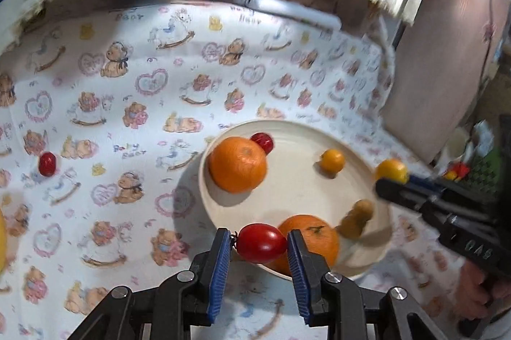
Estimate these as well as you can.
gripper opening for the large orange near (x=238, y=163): 1.9 inches
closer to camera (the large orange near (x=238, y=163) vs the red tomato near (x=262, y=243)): the red tomato
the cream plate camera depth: 8.7 inches
